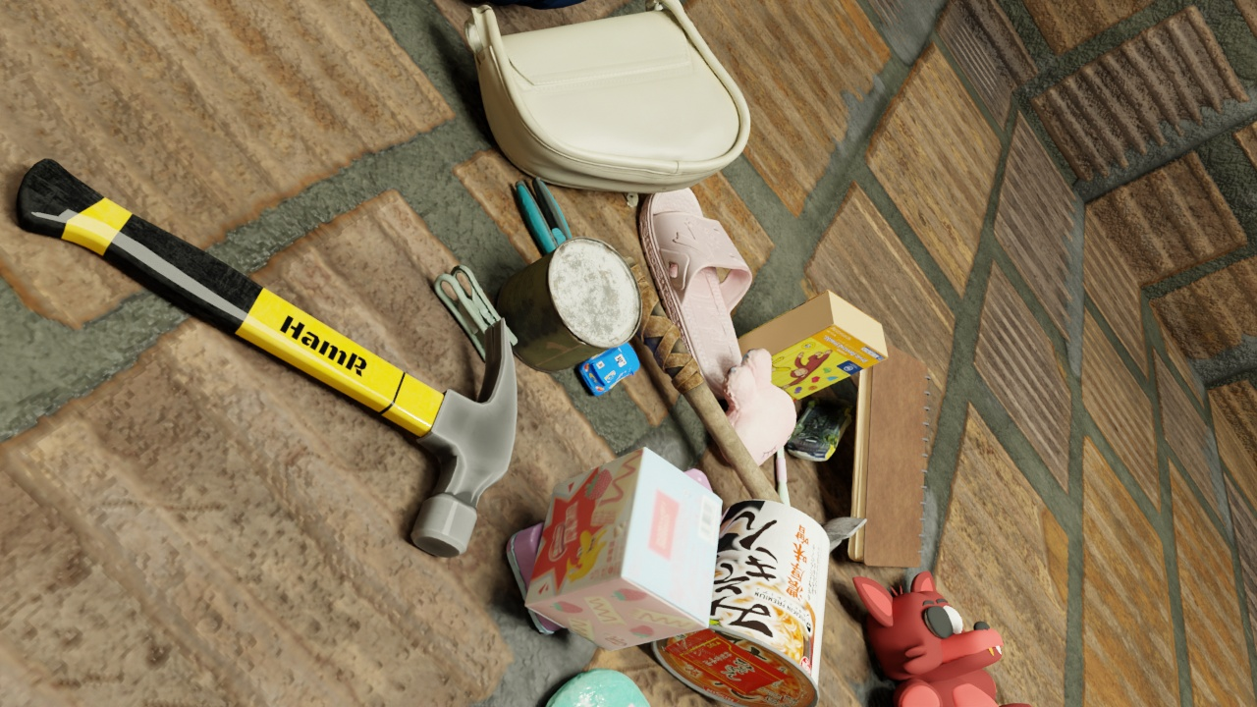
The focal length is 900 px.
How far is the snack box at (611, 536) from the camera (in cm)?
58.7
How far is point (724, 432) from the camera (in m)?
0.759
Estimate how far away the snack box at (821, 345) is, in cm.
90.1
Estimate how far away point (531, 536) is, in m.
0.669
